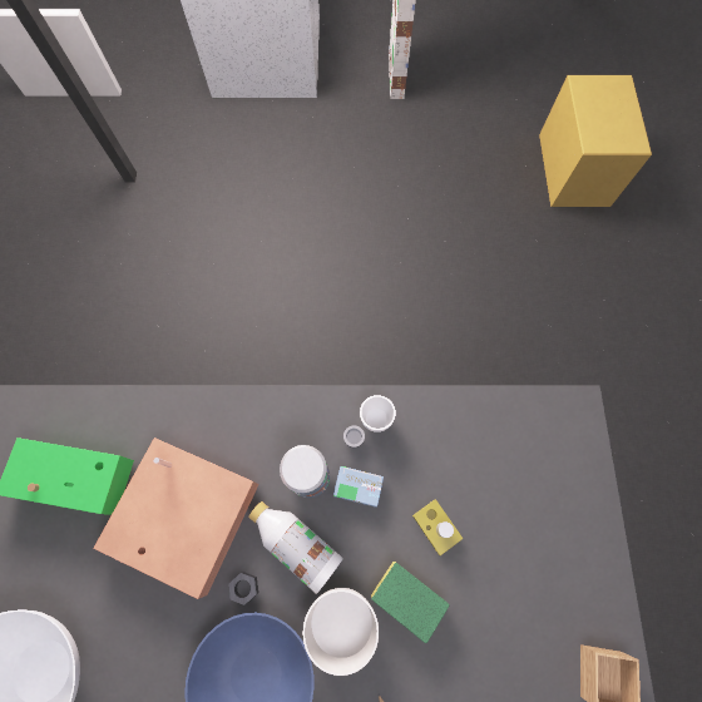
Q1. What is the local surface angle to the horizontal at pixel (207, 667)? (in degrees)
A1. 49°

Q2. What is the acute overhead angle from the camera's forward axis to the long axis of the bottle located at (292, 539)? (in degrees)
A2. 51°

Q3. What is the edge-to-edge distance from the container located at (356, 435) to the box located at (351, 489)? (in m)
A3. 0.03 m

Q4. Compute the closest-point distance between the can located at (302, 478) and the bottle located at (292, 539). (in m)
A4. 0.03 m

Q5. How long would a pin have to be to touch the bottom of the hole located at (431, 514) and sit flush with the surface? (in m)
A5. 0.01 m

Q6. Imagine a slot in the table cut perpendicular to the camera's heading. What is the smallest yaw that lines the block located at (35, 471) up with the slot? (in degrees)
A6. 10°

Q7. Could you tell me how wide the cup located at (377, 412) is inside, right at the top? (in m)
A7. 0.05 m

